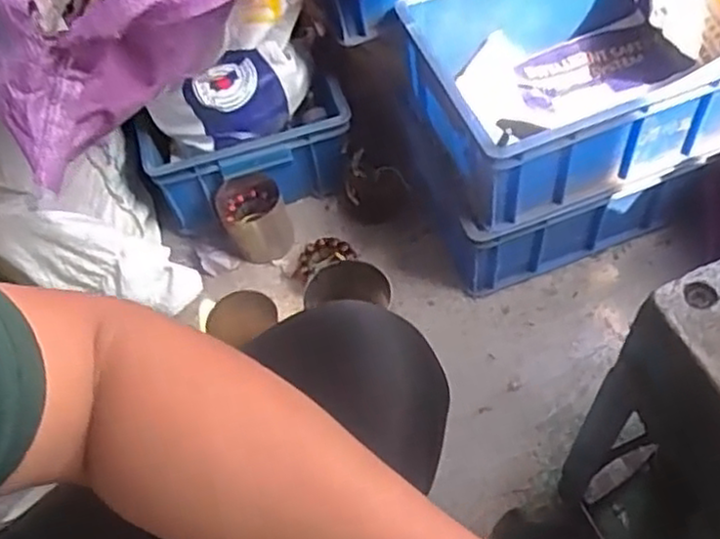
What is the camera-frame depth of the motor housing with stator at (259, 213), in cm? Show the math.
Edge pixels: (237, 177), (274, 263)
True span across the line of sight ≈ 14.0 cm
Span in pixels = sqrt((274 - 237)^2 + (263 - 177)^2) = 94 px
Focal length ≈ 700 px
Depth = focal length * true span / span in pixels = 700 * 14.0 / 94 = 104.3 cm
